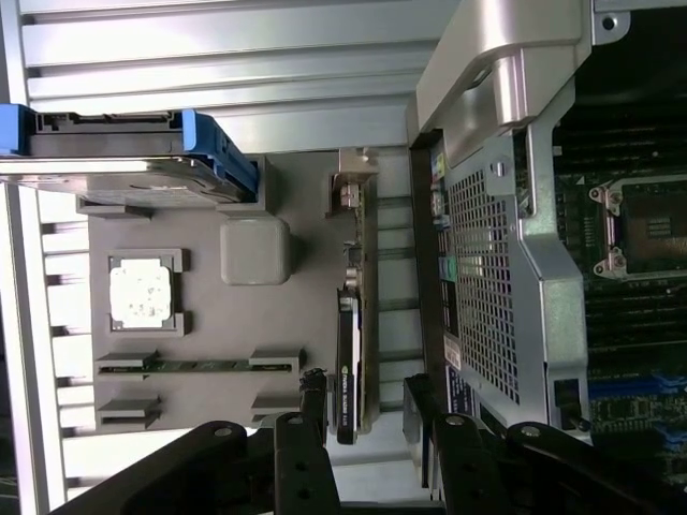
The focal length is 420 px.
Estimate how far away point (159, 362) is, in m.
0.314
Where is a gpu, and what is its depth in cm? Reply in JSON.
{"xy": [350, 322], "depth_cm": 24.6}
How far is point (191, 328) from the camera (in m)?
0.321
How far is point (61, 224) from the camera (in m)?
0.325
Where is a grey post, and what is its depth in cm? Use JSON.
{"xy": [254, 249], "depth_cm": 18.1}
